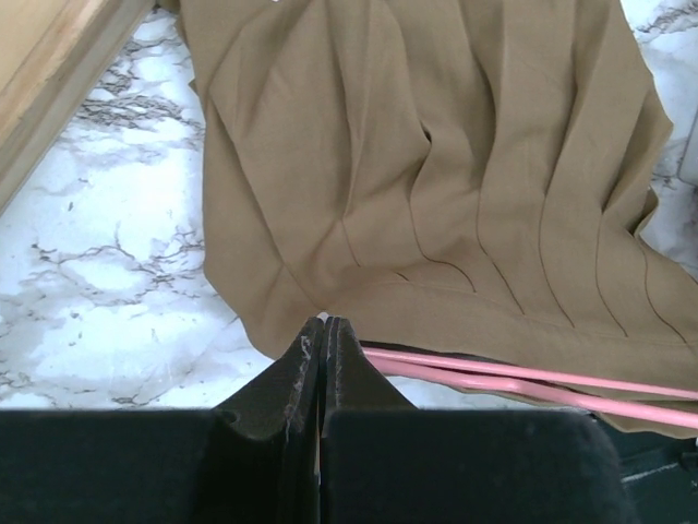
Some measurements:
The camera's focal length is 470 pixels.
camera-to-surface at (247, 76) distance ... 28.7 centimeters
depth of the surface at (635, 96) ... 32.8 centimeters
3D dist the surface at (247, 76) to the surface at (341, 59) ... 6.0 centimeters
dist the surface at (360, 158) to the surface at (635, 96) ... 20.6 centimeters
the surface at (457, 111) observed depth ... 31.2 centimeters
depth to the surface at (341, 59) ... 27.0 centimeters
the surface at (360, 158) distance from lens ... 28.7 centimeters
